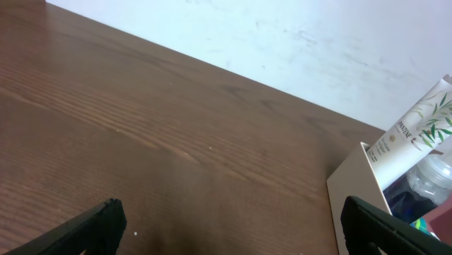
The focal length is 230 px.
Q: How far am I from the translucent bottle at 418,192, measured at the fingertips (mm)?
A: 293
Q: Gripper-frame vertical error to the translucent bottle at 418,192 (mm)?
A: 117 down
